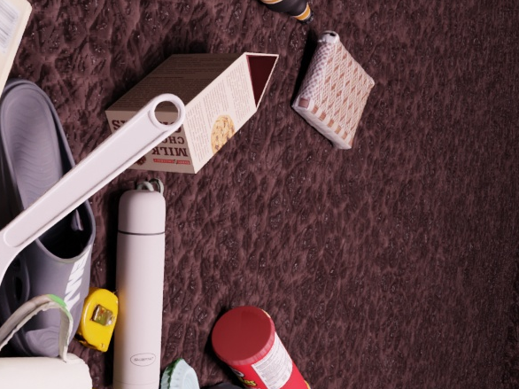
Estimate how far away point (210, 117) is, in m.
0.864
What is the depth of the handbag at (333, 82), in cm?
124.1
